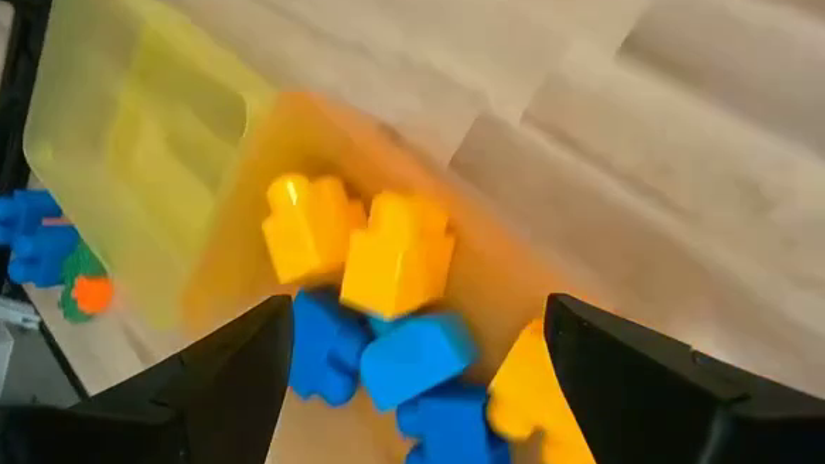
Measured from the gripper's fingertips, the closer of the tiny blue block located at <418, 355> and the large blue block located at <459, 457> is the tiny blue block.
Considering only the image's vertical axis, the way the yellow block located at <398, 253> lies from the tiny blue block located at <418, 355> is up.
